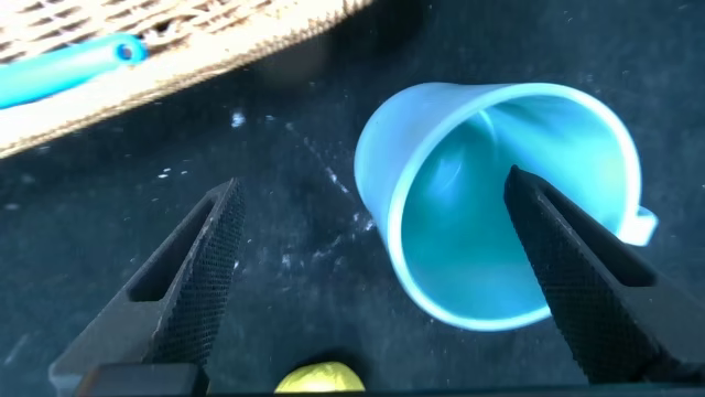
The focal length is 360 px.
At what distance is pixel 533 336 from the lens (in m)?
0.253

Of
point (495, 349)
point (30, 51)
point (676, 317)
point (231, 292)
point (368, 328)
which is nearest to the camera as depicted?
point (676, 317)

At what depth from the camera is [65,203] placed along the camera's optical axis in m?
0.173

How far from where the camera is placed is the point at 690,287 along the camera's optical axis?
0.263 metres

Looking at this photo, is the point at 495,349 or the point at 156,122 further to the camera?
the point at 495,349

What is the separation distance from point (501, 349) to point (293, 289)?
6.21 inches

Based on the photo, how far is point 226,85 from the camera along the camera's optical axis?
0.550ft

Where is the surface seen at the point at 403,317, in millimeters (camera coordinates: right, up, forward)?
(38, -77, 229)

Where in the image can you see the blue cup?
(497, 204)

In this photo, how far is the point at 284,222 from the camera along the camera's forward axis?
0.195 meters

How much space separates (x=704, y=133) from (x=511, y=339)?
0.586ft

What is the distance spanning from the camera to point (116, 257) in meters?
0.186

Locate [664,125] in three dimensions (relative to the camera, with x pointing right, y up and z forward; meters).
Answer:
(0.194, 0.044, 0.215)

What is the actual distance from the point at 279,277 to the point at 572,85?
19.7 centimetres

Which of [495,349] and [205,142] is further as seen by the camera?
[495,349]

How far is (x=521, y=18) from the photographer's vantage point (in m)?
0.180

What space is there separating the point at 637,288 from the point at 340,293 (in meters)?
0.161

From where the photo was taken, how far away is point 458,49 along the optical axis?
0.180 meters
